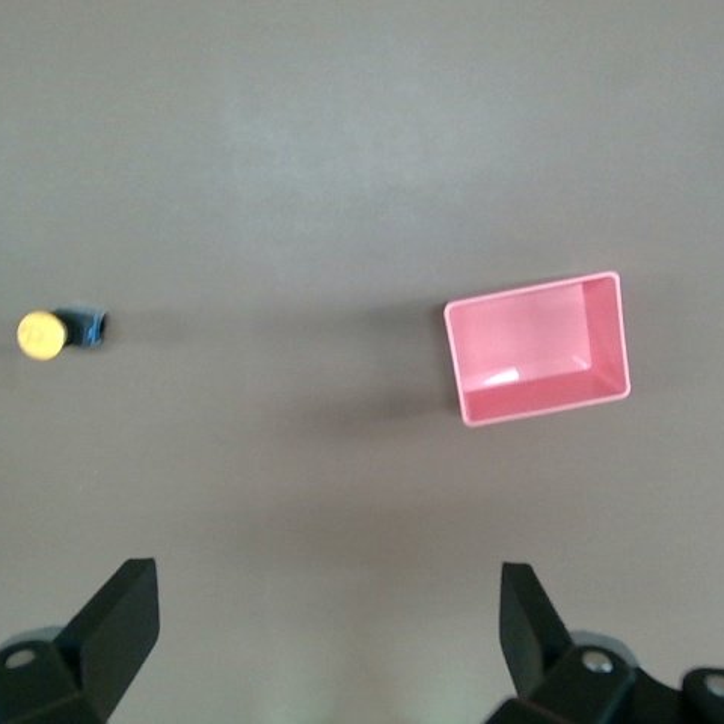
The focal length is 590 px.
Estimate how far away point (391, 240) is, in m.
0.536
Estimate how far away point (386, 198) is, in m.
0.527
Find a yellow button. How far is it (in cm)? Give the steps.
Pixel: (42, 332)
Opposite edges: (24, 318), (58, 352)
Apparent span = sqrt((58 - 24)**2 + (352 - 318)**2) = 48 px
Physical span ~ 4.0 cm
Depth = focal length * physical span / apparent span = 590 * 4.0 / 48 = 49.2 cm
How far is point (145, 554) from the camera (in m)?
0.616
